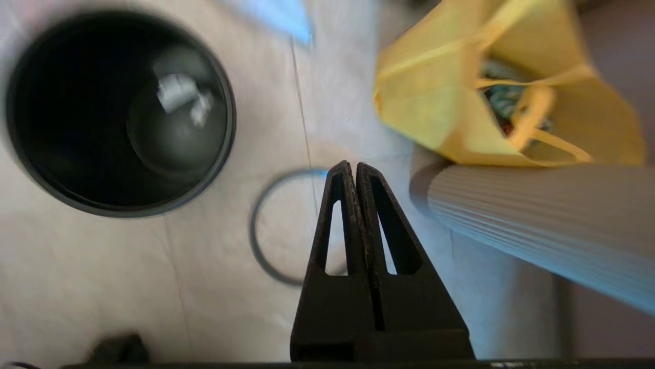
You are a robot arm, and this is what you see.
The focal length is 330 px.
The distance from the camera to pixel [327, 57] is 67 centimeters.
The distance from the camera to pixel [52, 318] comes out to 63 centimeters.
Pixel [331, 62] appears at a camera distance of 67 centimeters.
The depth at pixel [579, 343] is 79 centimeters.
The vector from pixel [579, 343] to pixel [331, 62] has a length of 90 centimeters.
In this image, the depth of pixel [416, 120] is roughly 61 centimeters.
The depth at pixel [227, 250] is 68 centimeters.
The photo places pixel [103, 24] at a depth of 40 centimeters.
